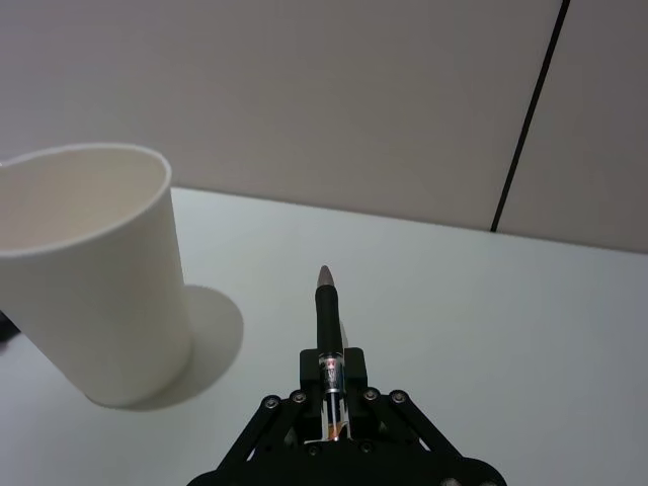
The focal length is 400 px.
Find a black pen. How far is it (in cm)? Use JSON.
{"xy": [329, 329], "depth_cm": 17.0}
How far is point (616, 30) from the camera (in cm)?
22.1
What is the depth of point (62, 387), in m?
0.227
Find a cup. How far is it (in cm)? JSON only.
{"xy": [91, 270], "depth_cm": 14.6}
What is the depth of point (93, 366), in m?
0.185
